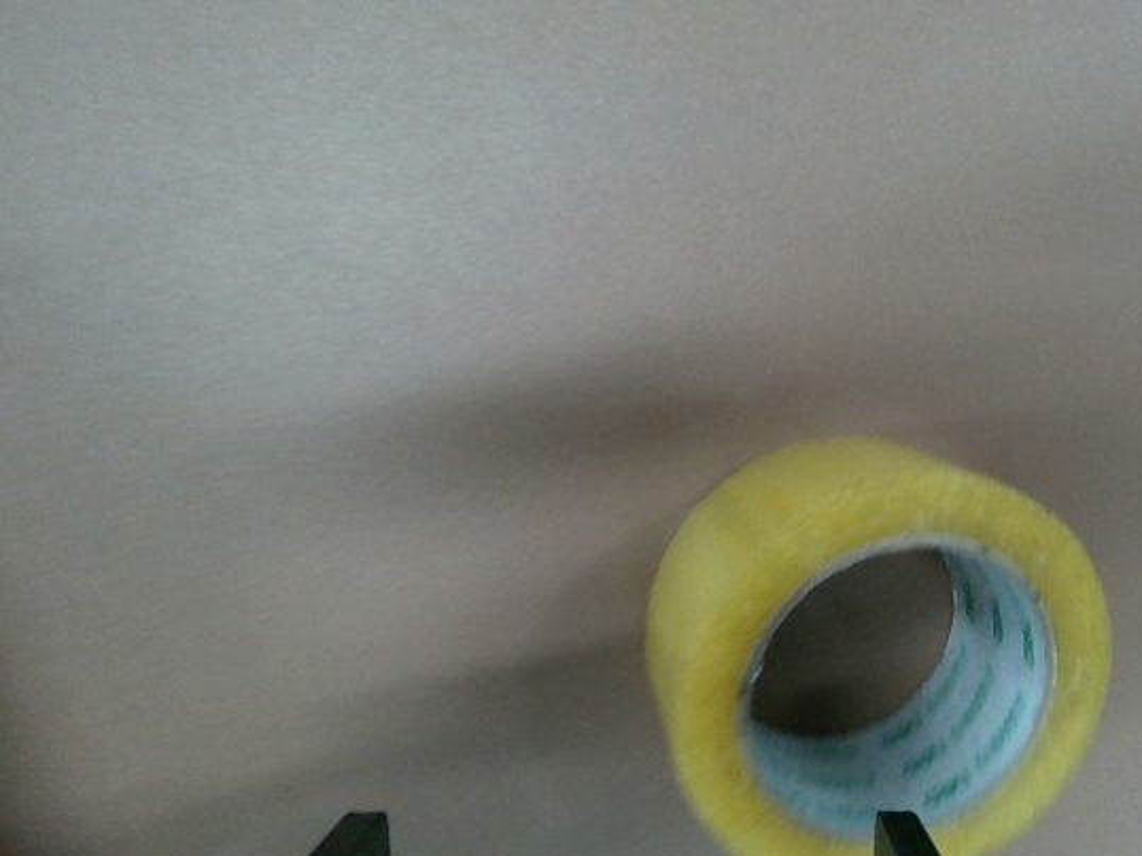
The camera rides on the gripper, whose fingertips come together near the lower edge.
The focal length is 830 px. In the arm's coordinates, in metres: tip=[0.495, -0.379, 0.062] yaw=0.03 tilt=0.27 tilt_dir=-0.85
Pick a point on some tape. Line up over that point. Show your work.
Tape: at (992, 733)
Spot straight below the gripper: (606, 678)
Error right in the image ≈ 0.097 m
Error up in the image ≈ -0.010 m
Image right, in the arm's axes = (cos(yaw), sin(yaw)) = (cos(0.03), sin(0.03)) = (1.000, 0.030)
Image up, in the arm's axes = (-sin(yaw), cos(yaw)) = (-0.030, 1.000)
Move = error right * image right + error up * image up = 0.097 * (1.000, 0.030) + (-0.010) * (-0.030, 1.000) = (0.097, -0.007) m
Target = tip + move = (0.495, -0.379) + (0.097, -0.007) = (0.592, -0.386) m
Length of the move = sqrt(0.097^2 + (-0.007)^2) = 0.097 m
Lined up to begin with (within 0.02 m)? 0.097 >= 0.02, so no
